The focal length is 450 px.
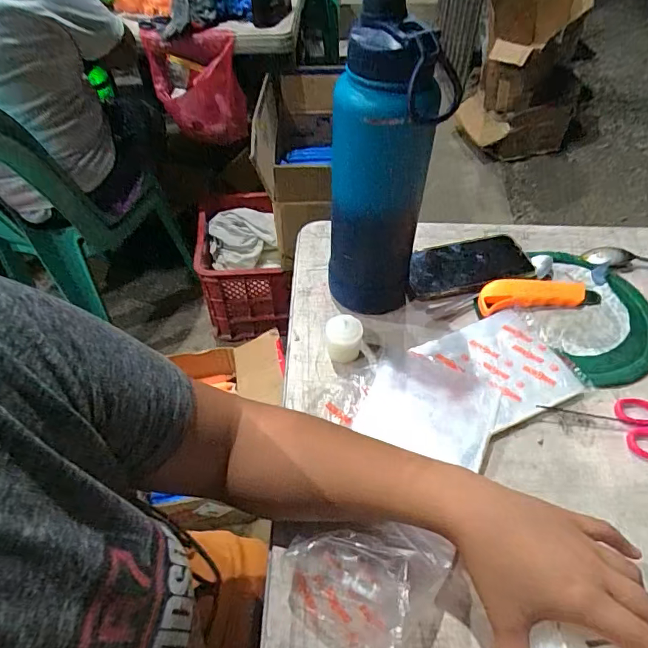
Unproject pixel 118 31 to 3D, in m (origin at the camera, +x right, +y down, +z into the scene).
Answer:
(-0.414, -0.589, 0.909)

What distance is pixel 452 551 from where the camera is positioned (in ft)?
1.156

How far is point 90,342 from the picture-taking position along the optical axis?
0.253 metres

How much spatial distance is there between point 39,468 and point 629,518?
43.3cm

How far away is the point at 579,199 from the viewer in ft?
6.504

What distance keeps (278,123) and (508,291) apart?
3.331 feet

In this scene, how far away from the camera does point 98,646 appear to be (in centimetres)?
22.3

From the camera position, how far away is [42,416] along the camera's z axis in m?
0.220

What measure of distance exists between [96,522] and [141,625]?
0.213 ft

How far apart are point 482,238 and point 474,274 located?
73 mm

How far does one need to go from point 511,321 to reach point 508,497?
0.775 feet

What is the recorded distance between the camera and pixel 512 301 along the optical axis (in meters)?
0.513

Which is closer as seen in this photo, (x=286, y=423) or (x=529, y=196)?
(x=286, y=423)

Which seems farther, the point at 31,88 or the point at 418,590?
the point at 31,88

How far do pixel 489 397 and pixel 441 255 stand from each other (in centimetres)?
20.4

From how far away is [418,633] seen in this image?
12.71 inches

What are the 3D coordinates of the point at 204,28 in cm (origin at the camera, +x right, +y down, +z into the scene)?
(-28.6, -70.6, 107.6)

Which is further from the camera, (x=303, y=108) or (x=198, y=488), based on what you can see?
(x=303, y=108)

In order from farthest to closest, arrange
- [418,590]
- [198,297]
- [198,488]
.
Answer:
[198,297], [198,488], [418,590]

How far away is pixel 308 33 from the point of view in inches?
80.46

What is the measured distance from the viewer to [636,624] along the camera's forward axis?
0.852 feet

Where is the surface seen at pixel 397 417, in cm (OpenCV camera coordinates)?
(6.9, 8.8, 42.4)

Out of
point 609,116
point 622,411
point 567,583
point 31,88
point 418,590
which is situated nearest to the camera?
point 567,583
